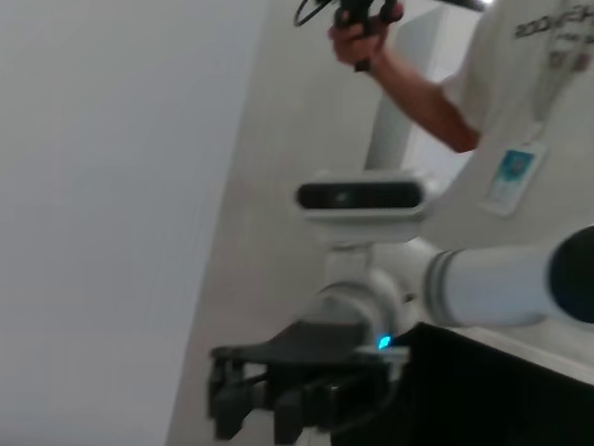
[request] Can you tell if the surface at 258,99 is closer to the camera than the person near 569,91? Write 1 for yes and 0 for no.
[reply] 0
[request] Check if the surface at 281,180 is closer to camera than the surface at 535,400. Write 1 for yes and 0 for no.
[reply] 0
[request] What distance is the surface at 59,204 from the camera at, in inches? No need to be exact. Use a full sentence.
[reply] Judging by eye, the surface at 59,204 is 29 in from the camera.
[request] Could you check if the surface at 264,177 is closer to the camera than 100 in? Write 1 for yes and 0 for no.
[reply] 1
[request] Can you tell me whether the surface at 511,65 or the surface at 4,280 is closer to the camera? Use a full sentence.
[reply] Of the surface at 511,65 and the surface at 4,280, the shallower in depth is the surface at 4,280.
